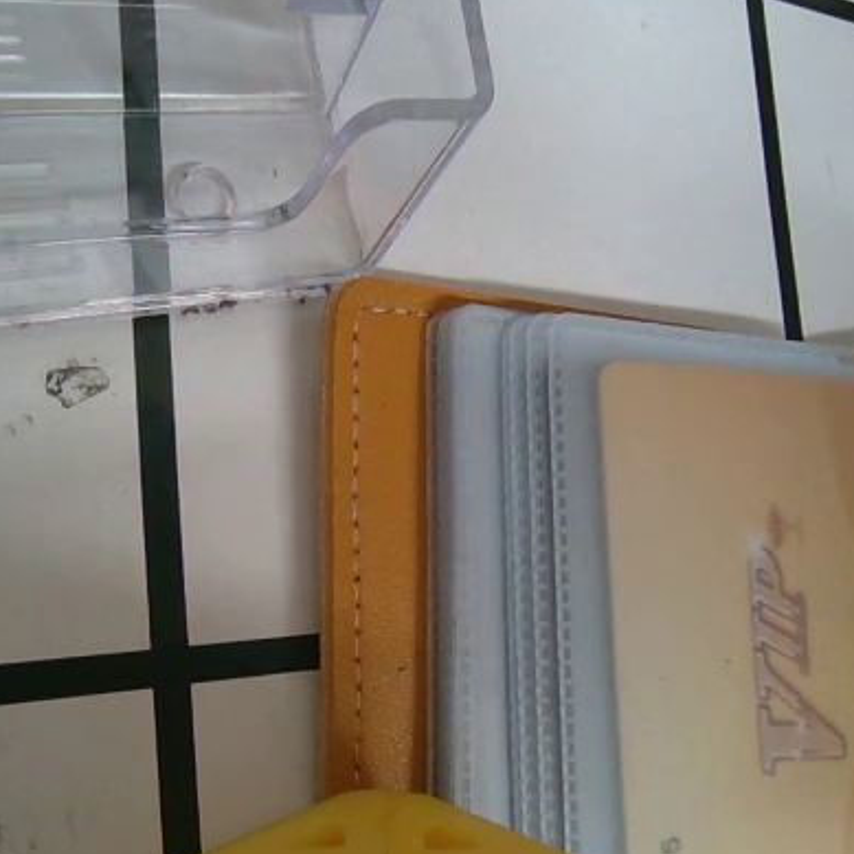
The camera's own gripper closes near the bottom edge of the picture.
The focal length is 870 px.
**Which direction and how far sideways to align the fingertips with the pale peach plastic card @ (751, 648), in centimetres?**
right 4.6

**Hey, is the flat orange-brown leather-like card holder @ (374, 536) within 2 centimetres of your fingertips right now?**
no

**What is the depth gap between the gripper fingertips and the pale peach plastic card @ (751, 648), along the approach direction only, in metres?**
0.021

